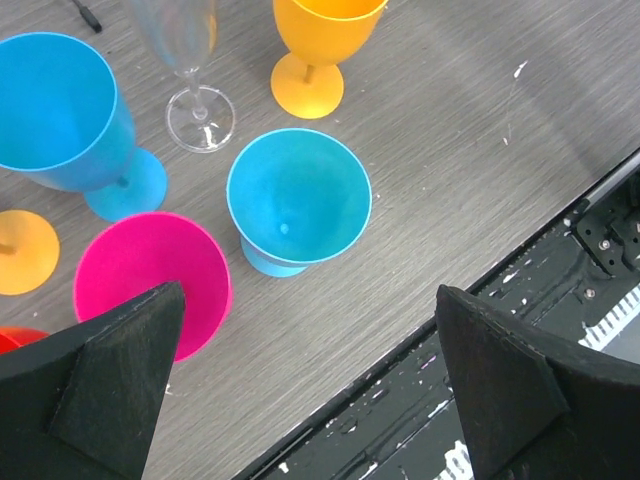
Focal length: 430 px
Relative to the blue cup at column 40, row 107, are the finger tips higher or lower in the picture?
lower
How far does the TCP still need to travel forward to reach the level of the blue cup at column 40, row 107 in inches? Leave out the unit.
6.9
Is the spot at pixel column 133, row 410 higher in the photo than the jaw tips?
no
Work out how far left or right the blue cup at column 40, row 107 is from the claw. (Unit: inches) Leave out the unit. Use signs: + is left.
+7.2
